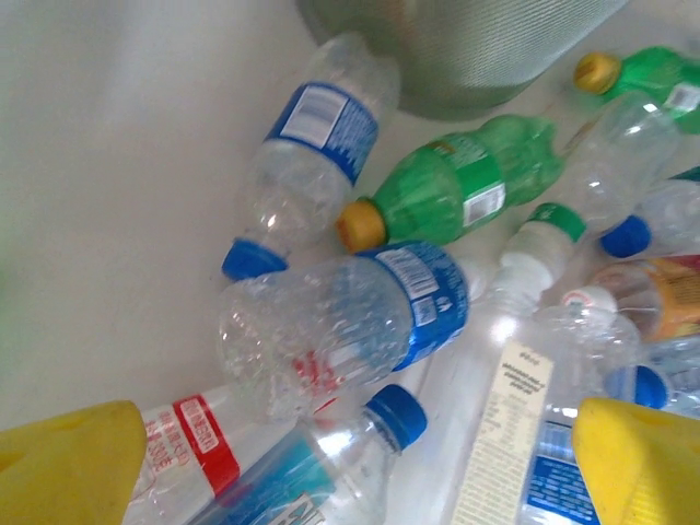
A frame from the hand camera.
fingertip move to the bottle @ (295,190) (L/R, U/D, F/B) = left 3.1 cm / up 1.0 cm / forward 14.4 cm
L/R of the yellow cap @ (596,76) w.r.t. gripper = right
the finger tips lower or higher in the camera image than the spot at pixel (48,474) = higher
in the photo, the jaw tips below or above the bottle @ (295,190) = below
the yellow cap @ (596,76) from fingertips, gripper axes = right 19.3 cm / up 5.8 cm / forward 30.5 cm
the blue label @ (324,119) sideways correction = left 1.7 cm
